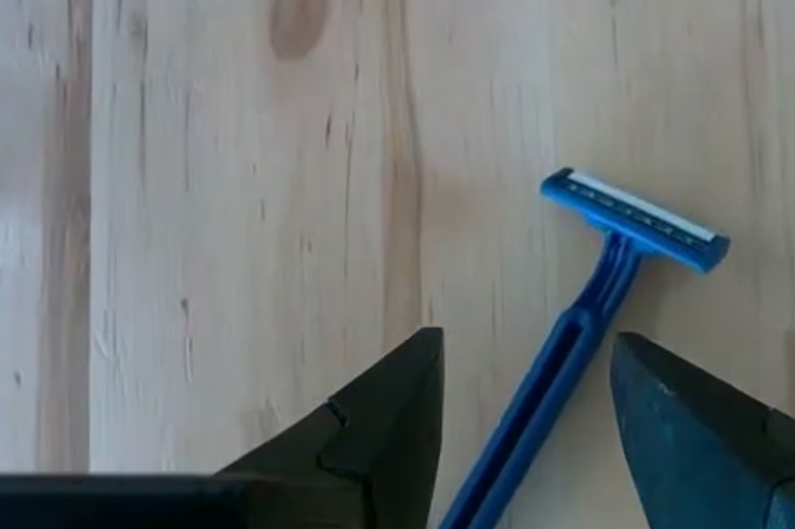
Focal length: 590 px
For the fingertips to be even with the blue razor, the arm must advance 2.1 cm.
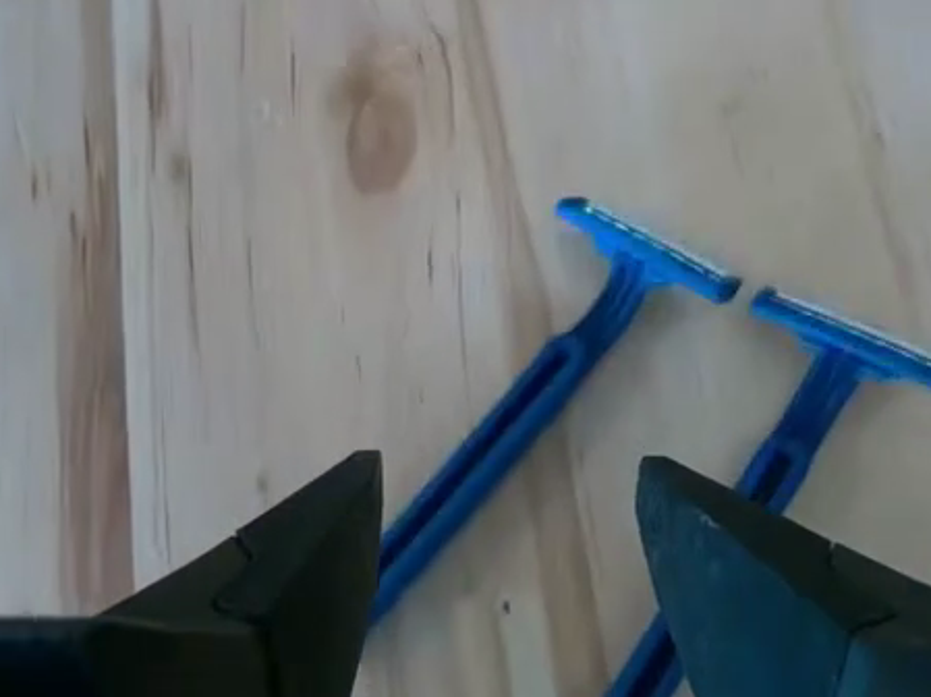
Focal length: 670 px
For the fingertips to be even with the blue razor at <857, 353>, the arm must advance 2.9 cm.
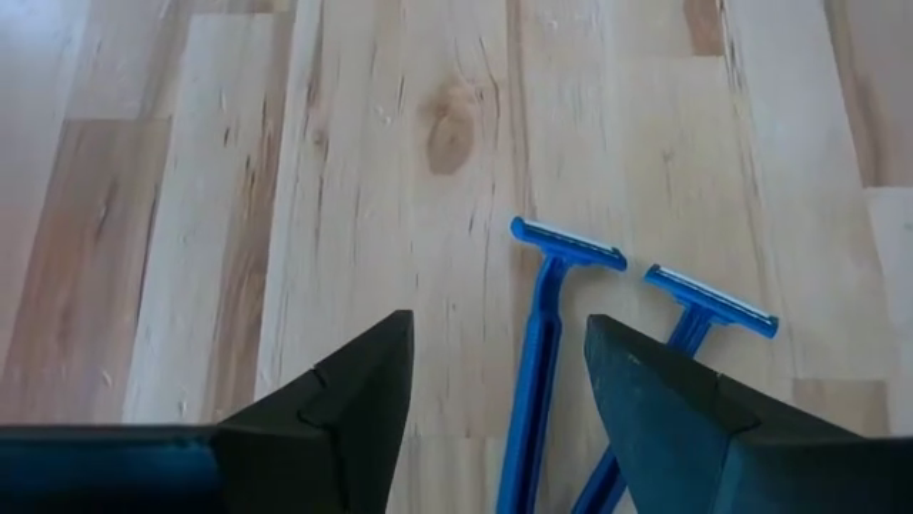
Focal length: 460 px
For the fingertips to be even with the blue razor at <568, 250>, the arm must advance 5.5 cm.
